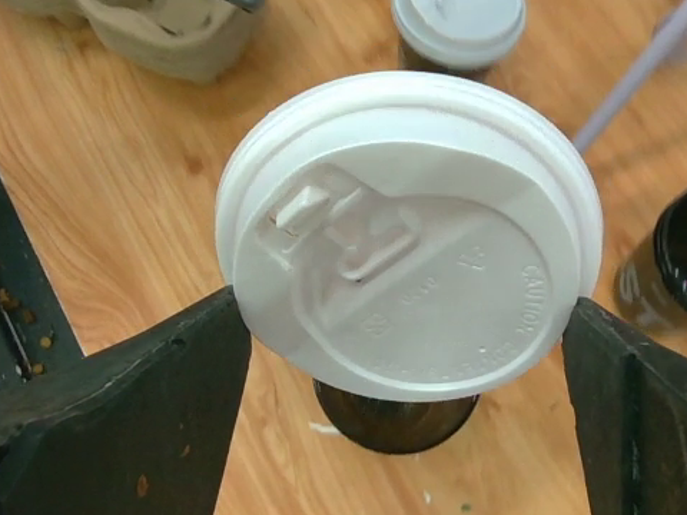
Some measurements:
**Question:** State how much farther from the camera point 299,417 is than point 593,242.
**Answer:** About 10.6 in

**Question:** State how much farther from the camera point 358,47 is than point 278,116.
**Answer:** About 14.2 in

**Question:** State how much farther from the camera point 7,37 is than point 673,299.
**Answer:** About 5.8 in

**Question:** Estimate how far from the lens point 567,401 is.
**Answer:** About 15.9 in

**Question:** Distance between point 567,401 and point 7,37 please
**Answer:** About 19.0 in

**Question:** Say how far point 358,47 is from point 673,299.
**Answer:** About 12.0 in

